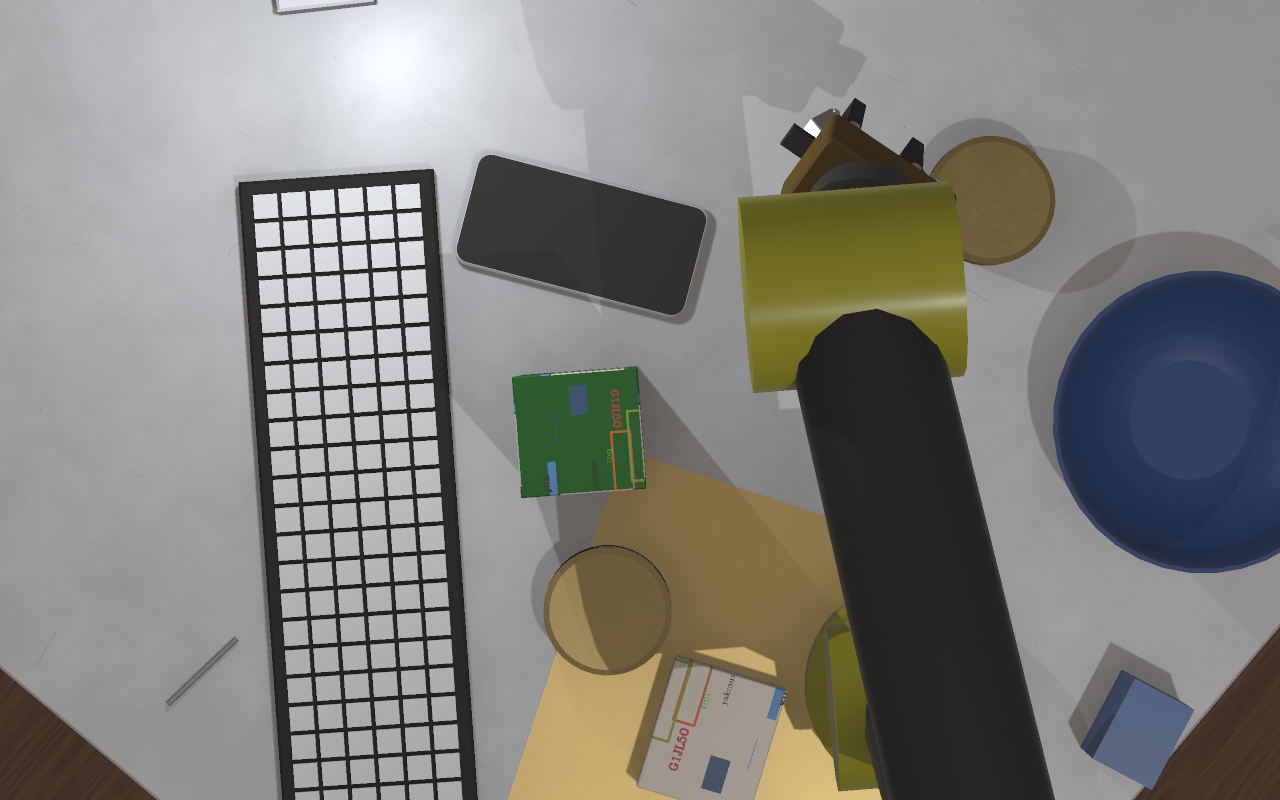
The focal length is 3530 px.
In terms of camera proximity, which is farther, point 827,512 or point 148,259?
point 148,259

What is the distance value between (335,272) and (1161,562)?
1.894 ft

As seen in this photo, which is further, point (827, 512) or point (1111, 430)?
point (1111, 430)

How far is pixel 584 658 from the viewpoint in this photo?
2.331 m

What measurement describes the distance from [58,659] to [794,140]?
642mm

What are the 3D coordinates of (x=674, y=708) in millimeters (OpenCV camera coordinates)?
(23, 205, 2339)

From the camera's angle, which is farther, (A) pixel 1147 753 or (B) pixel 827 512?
(A) pixel 1147 753

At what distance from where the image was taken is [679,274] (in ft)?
7.726

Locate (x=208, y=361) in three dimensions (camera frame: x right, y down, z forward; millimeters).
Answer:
(-289, -26, 2364)

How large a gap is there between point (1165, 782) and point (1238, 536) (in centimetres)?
76.8

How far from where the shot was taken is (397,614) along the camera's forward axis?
2.350 meters

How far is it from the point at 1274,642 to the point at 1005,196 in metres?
0.866

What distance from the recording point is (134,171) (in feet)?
7.751

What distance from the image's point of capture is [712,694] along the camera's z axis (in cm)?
233.9

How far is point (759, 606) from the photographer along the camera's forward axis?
7.762 ft

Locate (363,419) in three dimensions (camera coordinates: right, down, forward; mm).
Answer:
(-184, 13, 2348)

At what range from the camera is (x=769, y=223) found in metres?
1.905

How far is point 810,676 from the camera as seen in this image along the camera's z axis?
233.3 cm

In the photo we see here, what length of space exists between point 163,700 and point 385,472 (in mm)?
215

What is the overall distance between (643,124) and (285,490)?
1.122 ft

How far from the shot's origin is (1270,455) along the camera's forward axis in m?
2.355
